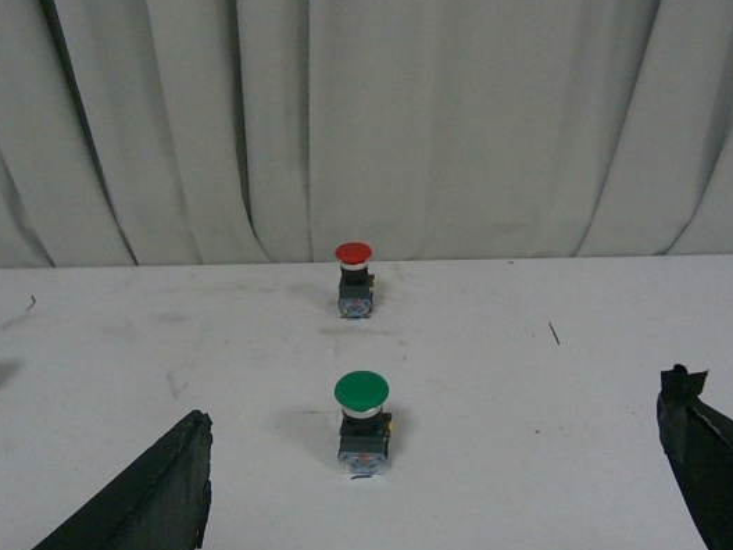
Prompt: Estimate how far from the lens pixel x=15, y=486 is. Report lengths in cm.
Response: 41.7 centimeters

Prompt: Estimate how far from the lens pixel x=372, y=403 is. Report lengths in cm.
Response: 37.8 centimeters

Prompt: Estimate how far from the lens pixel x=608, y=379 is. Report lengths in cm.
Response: 50.4 centimeters

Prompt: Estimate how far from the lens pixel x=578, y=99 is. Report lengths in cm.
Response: 59.0 centimeters

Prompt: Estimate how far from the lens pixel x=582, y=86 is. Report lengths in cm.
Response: 58.3 centimeters

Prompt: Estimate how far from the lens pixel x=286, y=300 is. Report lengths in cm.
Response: 64.0 centimeters

